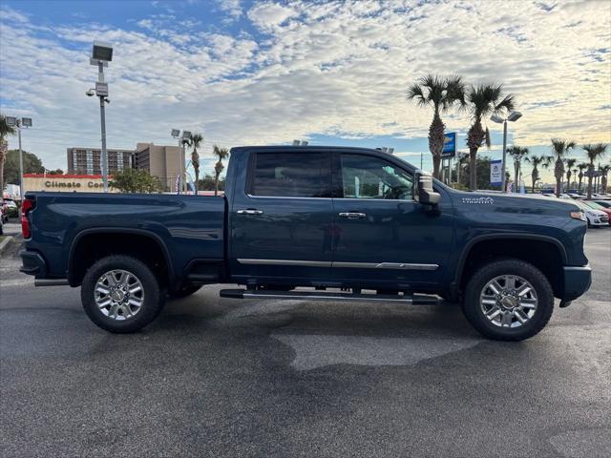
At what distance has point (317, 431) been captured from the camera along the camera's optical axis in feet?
10.1

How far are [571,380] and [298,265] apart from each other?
2724 millimetres

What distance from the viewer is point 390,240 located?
4.83 metres

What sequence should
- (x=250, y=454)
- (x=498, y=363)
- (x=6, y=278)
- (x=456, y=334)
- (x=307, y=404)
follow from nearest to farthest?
(x=250, y=454)
(x=307, y=404)
(x=498, y=363)
(x=456, y=334)
(x=6, y=278)

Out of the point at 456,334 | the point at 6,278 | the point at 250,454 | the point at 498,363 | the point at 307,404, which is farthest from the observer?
the point at 6,278

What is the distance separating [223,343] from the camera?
191 inches

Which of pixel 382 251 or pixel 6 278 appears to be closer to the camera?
pixel 382 251

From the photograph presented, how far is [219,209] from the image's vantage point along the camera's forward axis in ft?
16.2

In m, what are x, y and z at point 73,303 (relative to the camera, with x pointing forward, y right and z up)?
(6.50, -3.30, -1.06)

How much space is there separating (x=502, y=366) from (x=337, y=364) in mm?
1518

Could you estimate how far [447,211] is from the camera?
15.8 feet

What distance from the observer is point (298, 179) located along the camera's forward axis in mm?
5074

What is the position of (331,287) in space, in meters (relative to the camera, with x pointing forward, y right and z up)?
(5.09, 0.29, -0.65)

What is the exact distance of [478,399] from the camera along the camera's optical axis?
3.57m

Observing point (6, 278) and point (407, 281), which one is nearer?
point (407, 281)

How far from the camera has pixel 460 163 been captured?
3086 inches

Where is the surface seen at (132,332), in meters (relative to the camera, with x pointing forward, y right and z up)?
(5.12, -1.93, -1.16)

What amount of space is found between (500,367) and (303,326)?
7.20ft

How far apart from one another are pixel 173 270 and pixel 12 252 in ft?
32.4

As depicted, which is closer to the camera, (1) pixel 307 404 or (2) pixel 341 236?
(1) pixel 307 404

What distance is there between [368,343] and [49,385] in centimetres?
297

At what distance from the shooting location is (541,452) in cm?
285

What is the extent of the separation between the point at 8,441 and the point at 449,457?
279 centimetres
